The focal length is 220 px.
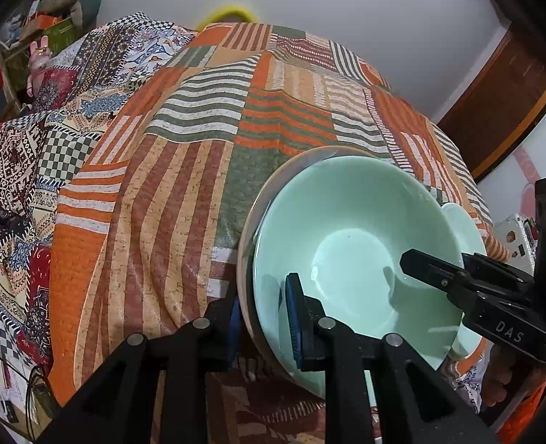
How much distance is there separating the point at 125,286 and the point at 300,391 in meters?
0.127

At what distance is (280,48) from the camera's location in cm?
39.9

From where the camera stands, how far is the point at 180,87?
24.0 centimetres

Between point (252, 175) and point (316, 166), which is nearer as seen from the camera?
point (316, 166)

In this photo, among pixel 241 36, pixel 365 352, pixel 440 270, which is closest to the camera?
pixel 365 352

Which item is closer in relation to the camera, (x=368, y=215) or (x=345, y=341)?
(x=345, y=341)

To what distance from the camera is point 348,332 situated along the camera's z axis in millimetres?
70

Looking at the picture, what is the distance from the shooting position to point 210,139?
0.630 feet

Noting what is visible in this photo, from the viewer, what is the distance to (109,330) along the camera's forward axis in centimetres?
9.5

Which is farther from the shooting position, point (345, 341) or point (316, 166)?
point (316, 166)

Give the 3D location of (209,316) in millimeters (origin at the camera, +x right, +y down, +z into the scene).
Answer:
(-26, 39, 82)

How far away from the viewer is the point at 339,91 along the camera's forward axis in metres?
0.308

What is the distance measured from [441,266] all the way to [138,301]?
0.632ft

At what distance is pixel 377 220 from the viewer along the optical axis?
0.155 metres

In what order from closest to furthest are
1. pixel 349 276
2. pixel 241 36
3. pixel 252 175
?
pixel 349 276, pixel 252 175, pixel 241 36

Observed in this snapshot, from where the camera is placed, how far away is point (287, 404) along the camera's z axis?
0.328ft

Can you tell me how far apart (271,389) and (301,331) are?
6.7 centimetres

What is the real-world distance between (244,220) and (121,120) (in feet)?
0.898

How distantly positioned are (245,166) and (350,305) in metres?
0.139

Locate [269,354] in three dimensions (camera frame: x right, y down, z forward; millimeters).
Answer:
(-1, 61, 90)

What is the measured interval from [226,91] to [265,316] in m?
0.251

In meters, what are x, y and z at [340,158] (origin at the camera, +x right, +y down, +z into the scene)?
(0.041, -0.039, 0.128)

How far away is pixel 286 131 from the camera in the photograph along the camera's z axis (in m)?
0.223
